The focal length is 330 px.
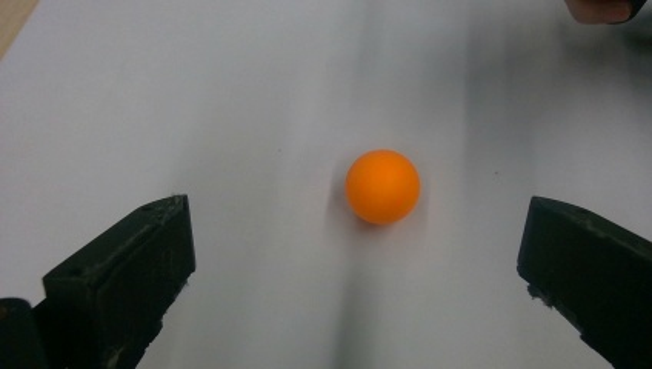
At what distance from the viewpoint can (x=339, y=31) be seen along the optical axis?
0.252m

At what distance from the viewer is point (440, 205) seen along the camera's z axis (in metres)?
0.195

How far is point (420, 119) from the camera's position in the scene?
0.715 feet

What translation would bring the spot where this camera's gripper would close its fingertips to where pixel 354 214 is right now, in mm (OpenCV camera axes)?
(7, 11, 84)

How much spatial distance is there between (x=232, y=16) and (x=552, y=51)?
240mm

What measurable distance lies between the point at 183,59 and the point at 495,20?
0.236 metres

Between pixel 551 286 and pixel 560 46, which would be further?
pixel 560 46

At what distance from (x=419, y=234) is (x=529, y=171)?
7.9 centimetres

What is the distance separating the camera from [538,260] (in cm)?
7.2

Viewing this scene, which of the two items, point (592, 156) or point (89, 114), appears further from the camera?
point (89, 114)

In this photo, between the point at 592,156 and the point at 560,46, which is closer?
the point at 592,156

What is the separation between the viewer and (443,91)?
0.736 feet

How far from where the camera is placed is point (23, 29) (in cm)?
28.0

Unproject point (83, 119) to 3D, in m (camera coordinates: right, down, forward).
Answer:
(-0.175, -0.047, 0.240)

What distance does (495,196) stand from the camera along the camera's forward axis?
194 millimetres

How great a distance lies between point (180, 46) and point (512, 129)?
0.248 metres

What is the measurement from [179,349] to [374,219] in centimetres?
12.5

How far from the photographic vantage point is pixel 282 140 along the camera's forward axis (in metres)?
0.220

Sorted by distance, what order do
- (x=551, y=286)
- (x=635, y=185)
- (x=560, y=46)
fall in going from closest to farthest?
(x=551, y=286), (x=635, y=185), (x=560, y=46)

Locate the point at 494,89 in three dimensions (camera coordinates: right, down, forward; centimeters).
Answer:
(11.4, -6.3, 22.2)

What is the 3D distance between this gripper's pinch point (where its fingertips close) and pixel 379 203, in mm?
54

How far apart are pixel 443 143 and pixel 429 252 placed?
0.070 metres

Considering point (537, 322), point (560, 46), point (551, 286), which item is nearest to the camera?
point (551, 286)

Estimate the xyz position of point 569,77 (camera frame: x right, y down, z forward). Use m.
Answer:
(0.165, -0.071, 0.221)

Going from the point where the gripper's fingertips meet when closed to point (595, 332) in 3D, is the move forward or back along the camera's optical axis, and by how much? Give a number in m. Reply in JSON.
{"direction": "back", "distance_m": 0.049}

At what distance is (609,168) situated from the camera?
195 mm

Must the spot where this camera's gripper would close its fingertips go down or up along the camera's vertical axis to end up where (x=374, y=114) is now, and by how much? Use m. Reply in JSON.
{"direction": "up", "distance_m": 0.053}
